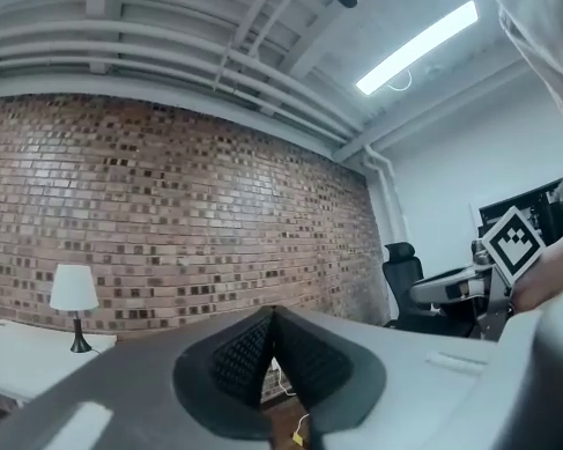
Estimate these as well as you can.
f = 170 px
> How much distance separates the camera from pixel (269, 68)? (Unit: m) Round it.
around 1.10 m
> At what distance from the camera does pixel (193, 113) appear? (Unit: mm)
around 1197 mm
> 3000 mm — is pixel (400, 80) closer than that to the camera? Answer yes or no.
yes
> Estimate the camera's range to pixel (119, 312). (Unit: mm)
around 662 mm
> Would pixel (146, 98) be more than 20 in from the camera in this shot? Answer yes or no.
yes
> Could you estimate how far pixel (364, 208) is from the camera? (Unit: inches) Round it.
around 95 in
